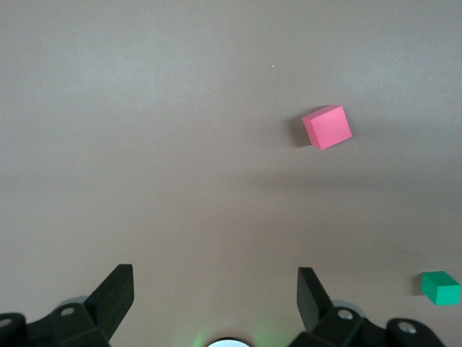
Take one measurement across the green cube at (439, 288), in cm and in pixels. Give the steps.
Actual span: about 7.3 cm
Opposite edges: (439, 271), (439, 305)
Span in the image = 305 - 271 = 34 px
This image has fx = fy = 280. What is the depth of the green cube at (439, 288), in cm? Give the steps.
Distance = focal length * actual span / span in the image = 280 * 7.3 / 34 = 60.1 cm
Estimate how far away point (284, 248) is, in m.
0.625
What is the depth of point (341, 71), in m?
0.524
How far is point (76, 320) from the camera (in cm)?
9.8
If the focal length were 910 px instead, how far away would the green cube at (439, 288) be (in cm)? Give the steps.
Distance = focal length * actual span / span in the image = 910 * 7.3 / 34 = 195.4 cm
